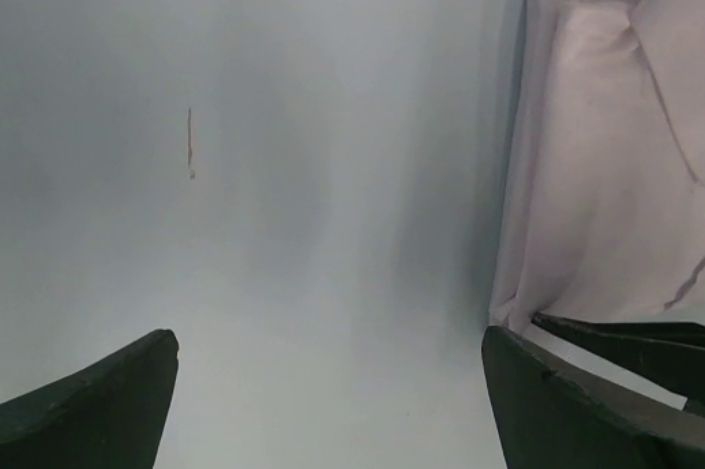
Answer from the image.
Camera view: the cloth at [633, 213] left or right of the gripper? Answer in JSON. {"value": "right"}
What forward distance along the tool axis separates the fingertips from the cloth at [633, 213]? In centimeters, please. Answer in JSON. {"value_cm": 12}
